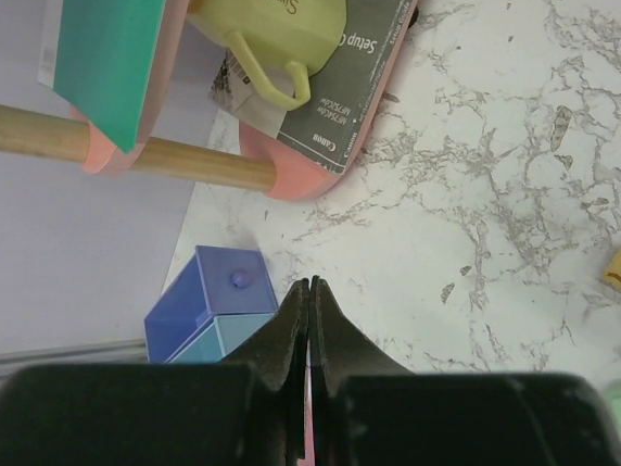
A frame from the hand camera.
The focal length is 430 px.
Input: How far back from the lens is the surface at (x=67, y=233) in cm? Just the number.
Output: 52.3
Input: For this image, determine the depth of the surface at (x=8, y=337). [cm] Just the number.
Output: 54.1
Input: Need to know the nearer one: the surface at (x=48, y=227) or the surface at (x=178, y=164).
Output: surface at (x=178, y=164)
